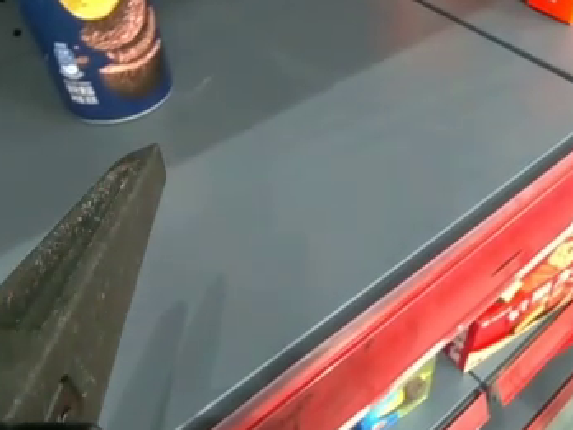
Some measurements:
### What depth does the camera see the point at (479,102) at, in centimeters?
31.6 cm

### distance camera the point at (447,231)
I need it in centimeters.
25.4 cm

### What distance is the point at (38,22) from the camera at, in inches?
11.4 in

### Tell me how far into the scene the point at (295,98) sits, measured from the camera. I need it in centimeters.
33.0 cm

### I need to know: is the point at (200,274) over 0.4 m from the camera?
No

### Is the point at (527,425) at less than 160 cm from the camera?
Yes

